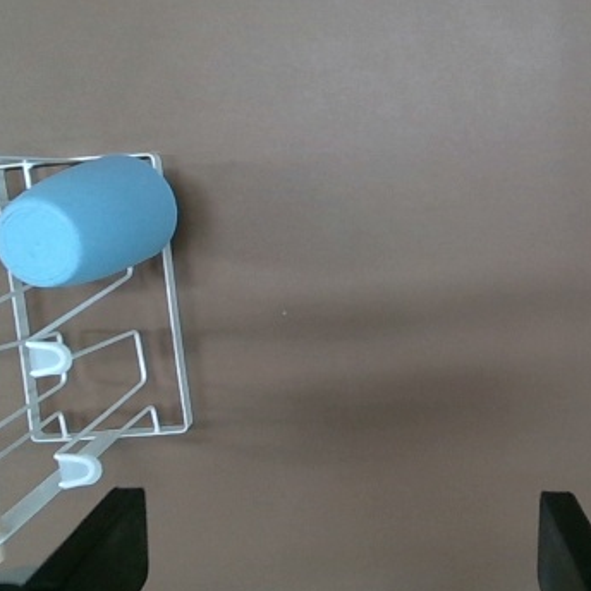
would the light-blue cup at 95,219 be more than 0.1 m across
A. Yes
B. No
B
Let me know the depth of the light-blue cup at 95,219.
A. 0.634 m
B. 0.396 m
B
